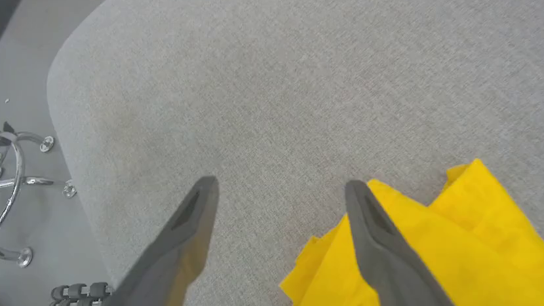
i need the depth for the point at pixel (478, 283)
Around 0.153 m

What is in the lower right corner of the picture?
A bright yellow cloth

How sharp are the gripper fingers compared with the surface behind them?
The gripper fingers look blurry, while the surface behind them is in clearer focus.

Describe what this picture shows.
Two dark gripper fingers reach over a grey fabric-like surface with a piece of bright yellow cloth on it, and shiny metal tubing is visible at the left edge.

